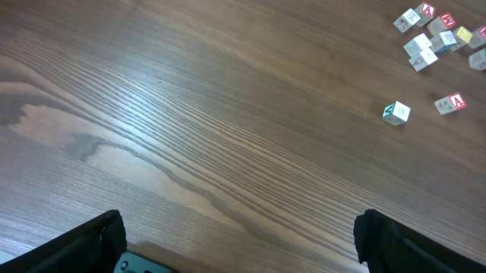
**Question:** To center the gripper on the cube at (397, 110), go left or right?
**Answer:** Right

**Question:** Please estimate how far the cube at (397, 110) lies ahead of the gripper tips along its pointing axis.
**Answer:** 34.4 centimeters

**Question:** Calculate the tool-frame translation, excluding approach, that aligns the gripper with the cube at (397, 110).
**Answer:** 27.5 centimeters right and 7.8 centimeters down

